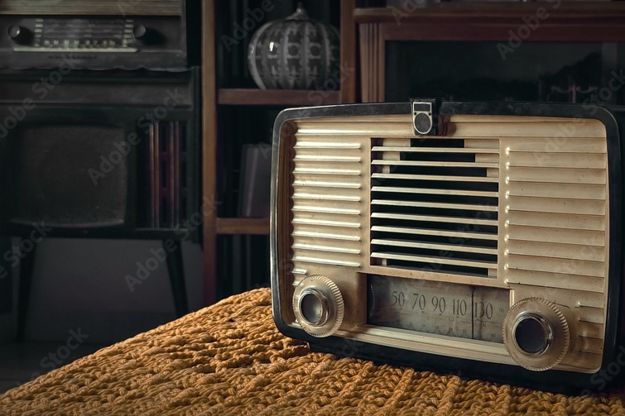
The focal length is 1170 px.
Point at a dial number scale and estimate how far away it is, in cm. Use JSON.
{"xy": [439, 307], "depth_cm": 95.0}
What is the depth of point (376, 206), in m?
0.972
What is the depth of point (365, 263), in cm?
97.9
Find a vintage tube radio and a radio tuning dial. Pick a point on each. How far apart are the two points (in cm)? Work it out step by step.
Vintage tube radio: at (489, 236), depth ≈ 91.2 cm
Radio tuning dial: at (536, 333), depth ≈ 87.5 cm
Gap in the image plane ≈ 7.8 cm
Depth gap = 91.2 - 87.5 = 3.7 cm
Total distance = √(gap in the image plane² + depth gap²) = √(7.8² + 3.7²) = 8.6 cm
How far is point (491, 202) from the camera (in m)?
0.916
